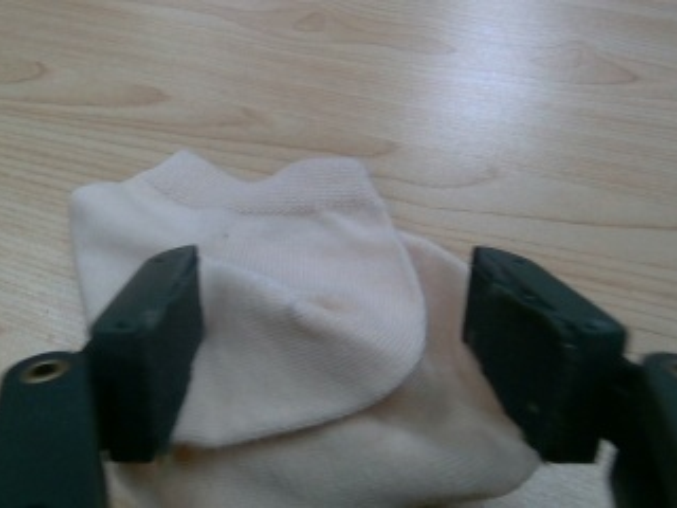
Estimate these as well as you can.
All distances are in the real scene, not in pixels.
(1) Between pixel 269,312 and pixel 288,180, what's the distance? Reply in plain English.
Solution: Somewhere around 4.9 centimetres.
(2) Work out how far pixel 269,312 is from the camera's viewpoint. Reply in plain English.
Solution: Roughly 9.3 centimetres from the viewpoint.
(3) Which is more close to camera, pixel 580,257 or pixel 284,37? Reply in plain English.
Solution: Pixel 580,257, I think.
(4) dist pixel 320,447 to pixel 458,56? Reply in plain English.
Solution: ~15.5 centimetres
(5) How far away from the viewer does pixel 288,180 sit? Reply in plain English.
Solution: 13.0 centimetres.
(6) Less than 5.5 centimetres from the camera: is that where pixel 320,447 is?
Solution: nope
